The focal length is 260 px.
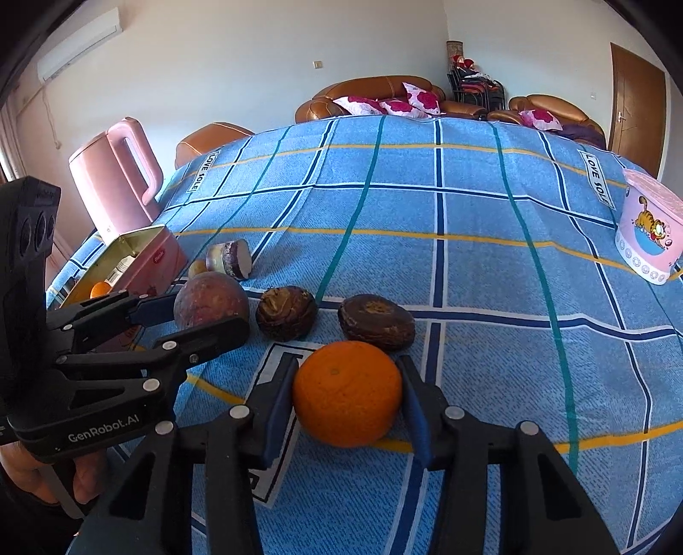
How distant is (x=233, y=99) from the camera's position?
1685 mm

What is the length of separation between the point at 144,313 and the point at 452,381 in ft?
0.612

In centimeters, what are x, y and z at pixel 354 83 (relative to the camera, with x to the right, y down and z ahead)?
(9.6, -216.4, 204.8)

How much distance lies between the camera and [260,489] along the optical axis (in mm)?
97

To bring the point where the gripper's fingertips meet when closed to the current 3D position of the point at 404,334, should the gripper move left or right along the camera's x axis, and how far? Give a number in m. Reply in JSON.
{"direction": "right", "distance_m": 0.028}

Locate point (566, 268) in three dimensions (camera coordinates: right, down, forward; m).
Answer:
(0.174, -0.020, 0.150)

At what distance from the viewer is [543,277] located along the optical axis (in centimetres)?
14.9

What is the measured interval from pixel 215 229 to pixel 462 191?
278 mm

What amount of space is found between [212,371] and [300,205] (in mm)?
192

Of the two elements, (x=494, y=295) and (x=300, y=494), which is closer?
(x=300, y=494)

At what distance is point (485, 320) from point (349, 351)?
8.9 centimetres

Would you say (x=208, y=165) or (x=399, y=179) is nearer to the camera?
(x=399, y=179)

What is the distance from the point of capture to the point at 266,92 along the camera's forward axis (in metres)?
1.818

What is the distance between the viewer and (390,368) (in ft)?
0.324

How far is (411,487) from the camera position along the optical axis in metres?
0.089

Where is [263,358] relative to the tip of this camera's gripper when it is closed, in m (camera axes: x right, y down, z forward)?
(-0.051, 0.003, 0.021)

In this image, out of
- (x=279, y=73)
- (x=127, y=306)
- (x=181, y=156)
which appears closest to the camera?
(x=127, y=306)

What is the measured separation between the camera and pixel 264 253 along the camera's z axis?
223 mm

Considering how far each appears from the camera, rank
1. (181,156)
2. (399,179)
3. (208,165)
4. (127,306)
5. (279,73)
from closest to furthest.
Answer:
1. (127,306)
2. (399,179)
3. (208,165)
4. (181,156)
5. (279,73)

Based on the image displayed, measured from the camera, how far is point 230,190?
336mm

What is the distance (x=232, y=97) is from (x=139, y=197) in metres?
2.137

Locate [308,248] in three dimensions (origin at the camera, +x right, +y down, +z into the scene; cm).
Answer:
(-3.0, -3.8, 21.7)

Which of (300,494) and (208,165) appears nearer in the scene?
(300,494)

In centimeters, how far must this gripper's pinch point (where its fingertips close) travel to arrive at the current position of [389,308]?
3.7

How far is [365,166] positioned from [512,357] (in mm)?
256

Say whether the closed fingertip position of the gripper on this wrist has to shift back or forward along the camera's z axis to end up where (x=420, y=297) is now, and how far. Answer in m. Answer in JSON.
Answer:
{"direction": "forward", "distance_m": 0.032}

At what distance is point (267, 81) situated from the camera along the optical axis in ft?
5.737
